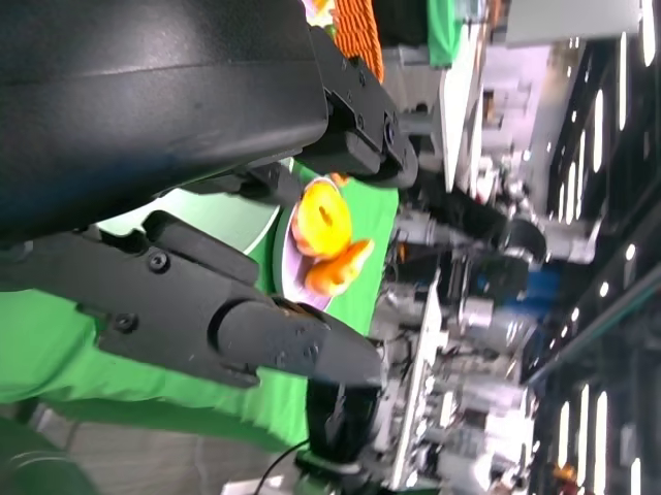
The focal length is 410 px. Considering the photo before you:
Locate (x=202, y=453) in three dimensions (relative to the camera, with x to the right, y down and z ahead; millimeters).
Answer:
(-473, 716, 1410)

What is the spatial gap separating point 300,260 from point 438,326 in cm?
167.3

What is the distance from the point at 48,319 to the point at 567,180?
218.29 inches

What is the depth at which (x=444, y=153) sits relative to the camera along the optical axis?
4.616 ft

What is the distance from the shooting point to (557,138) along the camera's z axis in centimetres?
495.4

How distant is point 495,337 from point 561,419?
3.950 feet

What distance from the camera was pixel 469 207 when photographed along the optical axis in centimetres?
204.0

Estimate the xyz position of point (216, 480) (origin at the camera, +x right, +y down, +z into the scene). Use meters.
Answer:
(-0.455, 0.864, 1.503)

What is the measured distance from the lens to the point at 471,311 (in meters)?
4.518

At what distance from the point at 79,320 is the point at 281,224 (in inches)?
9.65

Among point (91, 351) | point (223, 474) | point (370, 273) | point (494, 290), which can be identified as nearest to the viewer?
point (91, 351)

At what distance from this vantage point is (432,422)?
2012mm

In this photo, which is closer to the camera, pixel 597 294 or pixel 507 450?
pixel 507 450

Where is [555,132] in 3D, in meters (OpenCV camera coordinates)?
(2.664, -1.428, 4.972)

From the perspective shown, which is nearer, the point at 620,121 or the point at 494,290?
the point at 494,290

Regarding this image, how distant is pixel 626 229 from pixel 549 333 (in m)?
1.497

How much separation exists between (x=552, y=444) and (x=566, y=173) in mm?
3277

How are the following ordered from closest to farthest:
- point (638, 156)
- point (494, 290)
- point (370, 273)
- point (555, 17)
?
point (370, 273), point (555, 17), point (494, 290), point (638, 156)

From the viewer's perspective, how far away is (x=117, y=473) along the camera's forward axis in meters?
1.068

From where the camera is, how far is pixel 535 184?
5.029 metres

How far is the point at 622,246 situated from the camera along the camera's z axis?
14.325 feet

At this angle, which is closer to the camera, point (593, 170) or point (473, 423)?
point (473, 423)

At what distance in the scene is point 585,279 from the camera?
4828 mm
